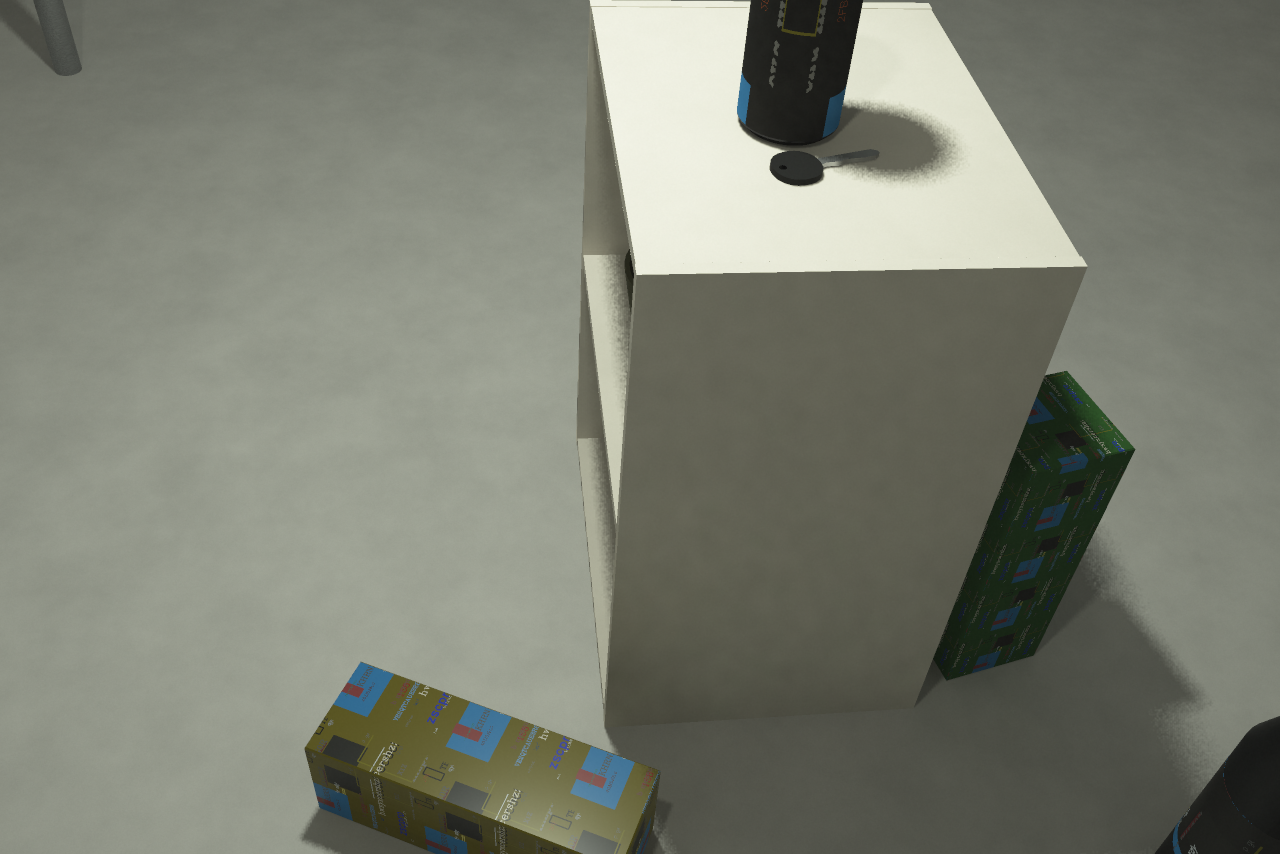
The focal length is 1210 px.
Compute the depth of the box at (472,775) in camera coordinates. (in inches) 26.7 inches
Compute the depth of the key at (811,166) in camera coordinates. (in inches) 23.4 inches
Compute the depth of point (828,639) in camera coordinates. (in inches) 29.2 inches
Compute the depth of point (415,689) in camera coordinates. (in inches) 28.2 inches
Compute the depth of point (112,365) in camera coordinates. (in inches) 39.3 inches
